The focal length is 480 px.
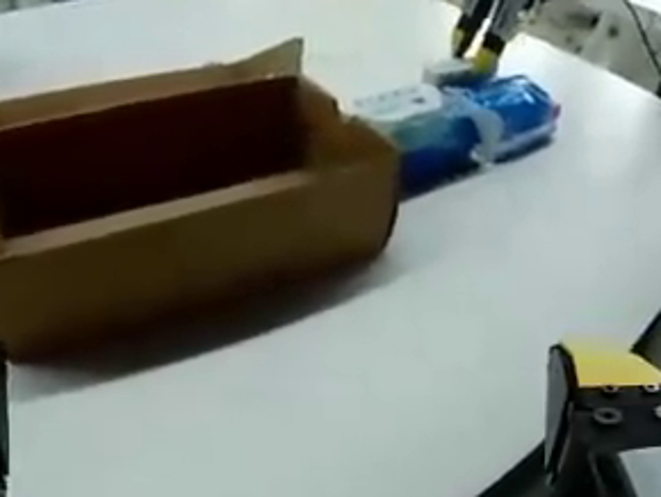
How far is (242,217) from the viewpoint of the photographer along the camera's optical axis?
28.1cm

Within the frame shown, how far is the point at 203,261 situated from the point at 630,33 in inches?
98.48

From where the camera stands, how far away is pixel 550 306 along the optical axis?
0.350 meters

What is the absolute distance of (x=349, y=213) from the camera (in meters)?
0.331

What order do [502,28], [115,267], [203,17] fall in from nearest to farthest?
[115,267] < [502,28] < [203,17]

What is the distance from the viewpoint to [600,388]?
93 mm

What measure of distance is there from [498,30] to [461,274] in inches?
12.28

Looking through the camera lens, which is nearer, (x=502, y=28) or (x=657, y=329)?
(x=657, y=329)

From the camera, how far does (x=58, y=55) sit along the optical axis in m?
0.639

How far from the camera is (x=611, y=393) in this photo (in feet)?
0.297

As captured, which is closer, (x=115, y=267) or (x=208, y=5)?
(x=115, y=267)

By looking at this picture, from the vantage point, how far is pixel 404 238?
399mm

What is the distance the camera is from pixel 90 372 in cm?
27.0

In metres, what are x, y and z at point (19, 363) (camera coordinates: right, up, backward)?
(-0.194, -0.085, -0.260)

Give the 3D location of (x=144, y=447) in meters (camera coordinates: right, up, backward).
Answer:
(-0.098, -0.117, -0.241)

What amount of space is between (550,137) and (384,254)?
0.328 metres

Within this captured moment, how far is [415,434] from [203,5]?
3.033 ft

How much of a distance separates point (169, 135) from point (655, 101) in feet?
2.689

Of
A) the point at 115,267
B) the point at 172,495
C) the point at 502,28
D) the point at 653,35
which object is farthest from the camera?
the point at 653,35

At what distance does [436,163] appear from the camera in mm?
454

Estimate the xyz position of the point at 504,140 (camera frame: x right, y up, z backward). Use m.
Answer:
(0.190, 0.108, -0.489)

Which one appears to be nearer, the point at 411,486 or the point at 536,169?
the point at 411,486

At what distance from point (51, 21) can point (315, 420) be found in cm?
92.7
